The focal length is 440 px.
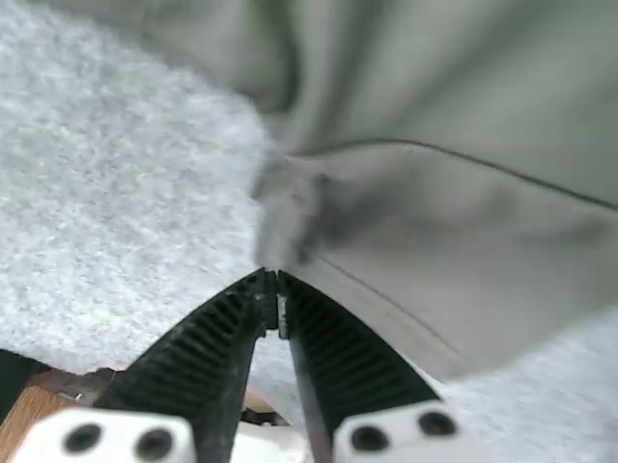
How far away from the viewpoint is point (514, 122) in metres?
0.119

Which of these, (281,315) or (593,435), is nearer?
(281,315)

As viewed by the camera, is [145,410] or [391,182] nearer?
[145,410]

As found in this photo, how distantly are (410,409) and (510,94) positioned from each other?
0.084m

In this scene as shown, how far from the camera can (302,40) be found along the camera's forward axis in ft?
0.362

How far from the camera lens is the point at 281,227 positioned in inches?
5.79

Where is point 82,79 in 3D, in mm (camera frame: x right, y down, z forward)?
(-61, -40, 121)

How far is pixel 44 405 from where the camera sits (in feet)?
0.759

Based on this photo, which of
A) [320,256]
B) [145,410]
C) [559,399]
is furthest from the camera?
[559,399]

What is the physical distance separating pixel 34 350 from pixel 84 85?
142 millimetres

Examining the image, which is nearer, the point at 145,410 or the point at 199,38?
the point at 145,410

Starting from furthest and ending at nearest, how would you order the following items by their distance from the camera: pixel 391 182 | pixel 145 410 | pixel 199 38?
pixel 391 182
pixel 199 38
pixel 145 410

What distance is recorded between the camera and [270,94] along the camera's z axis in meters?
0.119

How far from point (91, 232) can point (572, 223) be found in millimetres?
161

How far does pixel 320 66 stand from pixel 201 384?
0.081 metres

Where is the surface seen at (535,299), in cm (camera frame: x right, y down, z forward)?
(8.0, 2.6, 15.2)

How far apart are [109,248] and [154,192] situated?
0.036 metres

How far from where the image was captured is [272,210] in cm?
14.4

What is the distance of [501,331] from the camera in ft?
0.533

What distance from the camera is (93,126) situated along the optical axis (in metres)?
0.131

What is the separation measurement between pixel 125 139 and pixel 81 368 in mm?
136

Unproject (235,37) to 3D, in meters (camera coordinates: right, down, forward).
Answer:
(-0.017, -0.047, 0.110)

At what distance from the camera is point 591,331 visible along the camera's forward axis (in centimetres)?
16.6
